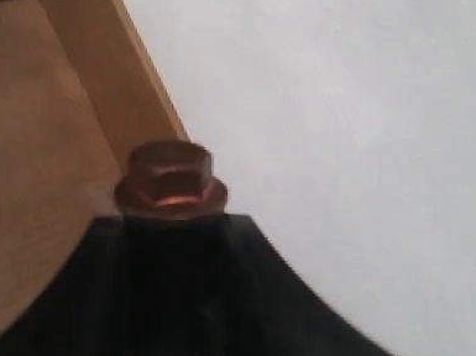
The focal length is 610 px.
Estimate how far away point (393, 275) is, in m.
0.247
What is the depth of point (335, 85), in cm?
27.2
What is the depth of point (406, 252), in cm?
25.4
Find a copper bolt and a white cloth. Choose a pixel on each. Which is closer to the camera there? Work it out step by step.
Copper bolt: at (168, 183), depth: about 10.3 cm
White cloth: at (346, 19), depth: about 29.1 cm
Compare the depths: 10.3 < 29.1
Closer: copper bolt
